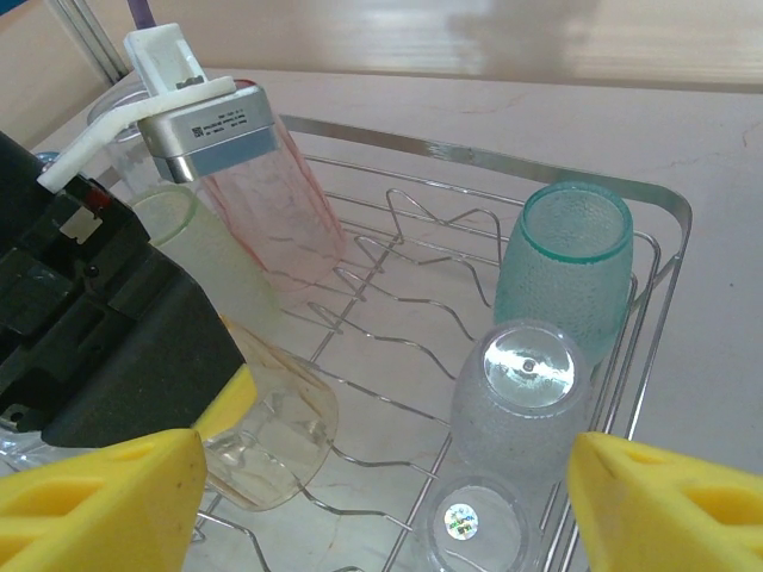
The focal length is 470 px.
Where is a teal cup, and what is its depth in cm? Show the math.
Pixel: (566, 268)
Opposite edges: (507, 247), (630, 290)
Span in pixels = sqrt((630 - 507)^2 + (290 - 247)^2) = 130 px
Real span ≈ 6.6 cm
Depth = focal length * real span / span in pixels = 470 * 6.6 / 130 = 23.9 cm
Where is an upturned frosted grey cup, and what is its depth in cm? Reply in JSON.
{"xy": [519, 399], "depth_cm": 20.4}
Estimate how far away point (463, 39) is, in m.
0.541
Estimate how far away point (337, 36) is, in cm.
60.4
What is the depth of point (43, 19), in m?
0.717
